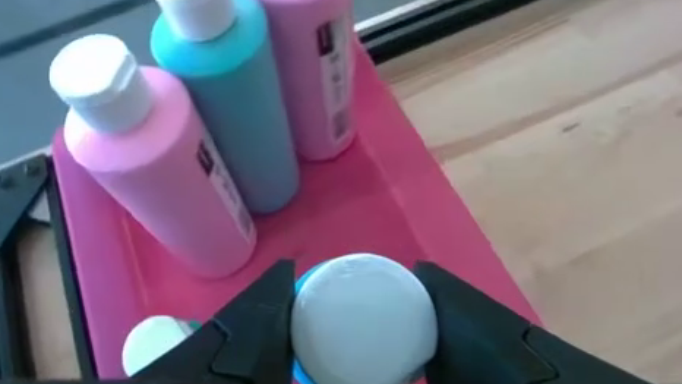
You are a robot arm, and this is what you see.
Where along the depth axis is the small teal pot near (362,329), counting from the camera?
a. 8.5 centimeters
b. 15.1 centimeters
a
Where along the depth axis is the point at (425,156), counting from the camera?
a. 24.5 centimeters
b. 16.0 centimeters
a
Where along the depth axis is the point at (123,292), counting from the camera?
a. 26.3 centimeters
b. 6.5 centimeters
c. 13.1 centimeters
a
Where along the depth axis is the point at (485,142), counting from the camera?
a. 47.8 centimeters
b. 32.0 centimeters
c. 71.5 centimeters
b
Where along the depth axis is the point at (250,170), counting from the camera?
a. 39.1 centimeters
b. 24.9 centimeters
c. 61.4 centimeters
b
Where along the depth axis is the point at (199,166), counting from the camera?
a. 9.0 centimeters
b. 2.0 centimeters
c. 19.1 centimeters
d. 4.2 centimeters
c
